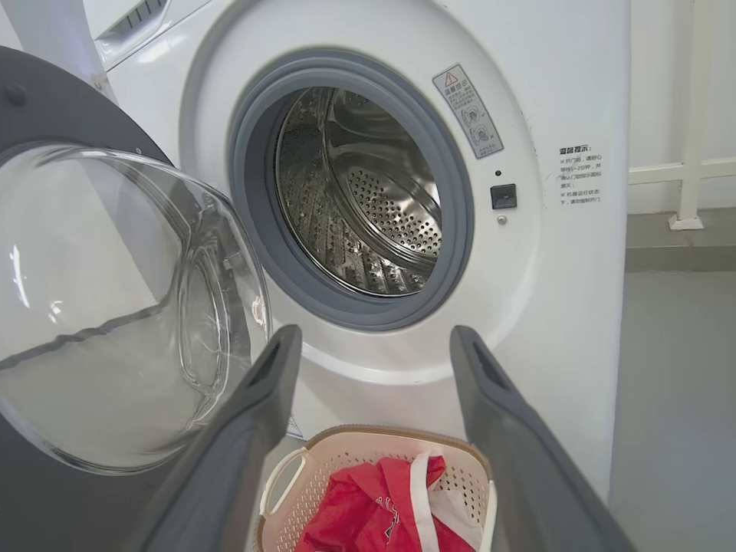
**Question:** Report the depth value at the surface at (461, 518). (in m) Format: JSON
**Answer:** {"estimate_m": 0.446}

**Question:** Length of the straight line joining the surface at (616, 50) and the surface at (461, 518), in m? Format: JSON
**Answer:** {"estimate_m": 0.487}

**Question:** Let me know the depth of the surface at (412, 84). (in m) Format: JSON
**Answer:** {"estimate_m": 0.316}

